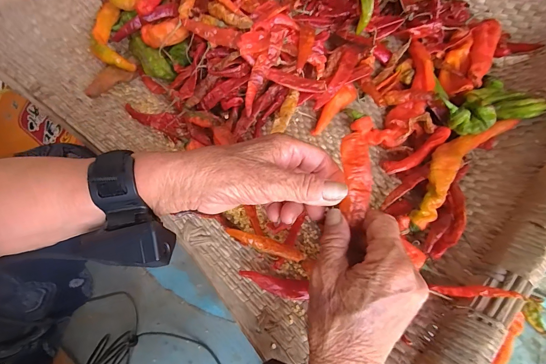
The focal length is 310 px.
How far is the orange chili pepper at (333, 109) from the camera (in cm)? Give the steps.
Edges: (311, 132), (356, 88)
Actual span ≈ 8.1 cm
Apparent span = sqrt((356 - 311)^2 + (132 - 88)^2) = 63 px
Distance = focal length * actual span / apparent span = 310 * 8.1 / 63 = 39.9 cm
